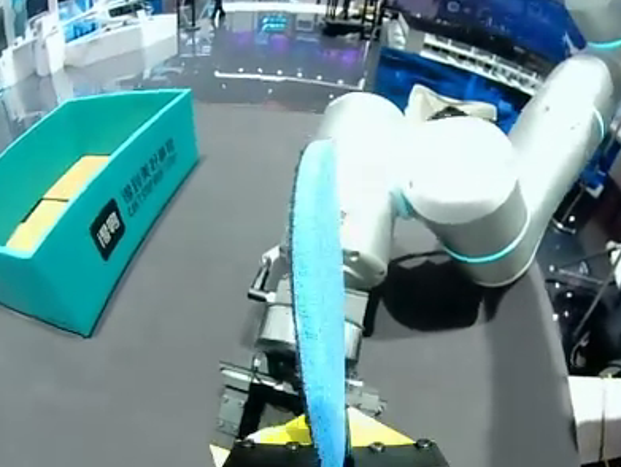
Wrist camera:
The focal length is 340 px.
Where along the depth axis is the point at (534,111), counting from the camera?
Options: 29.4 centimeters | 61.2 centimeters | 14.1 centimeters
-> 29.4 centimeters
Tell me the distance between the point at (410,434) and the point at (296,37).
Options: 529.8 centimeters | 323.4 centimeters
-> 529.8 centimeters
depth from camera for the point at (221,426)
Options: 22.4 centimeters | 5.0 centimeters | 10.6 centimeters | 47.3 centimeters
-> 22.4 centimeters
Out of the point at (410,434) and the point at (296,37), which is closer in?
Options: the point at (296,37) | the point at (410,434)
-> the point at (410,434)
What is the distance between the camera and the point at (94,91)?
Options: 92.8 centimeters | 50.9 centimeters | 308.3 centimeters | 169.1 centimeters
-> 308.3 centimeters
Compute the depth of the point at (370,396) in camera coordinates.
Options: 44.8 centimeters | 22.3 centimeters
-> 22.3 centimeters
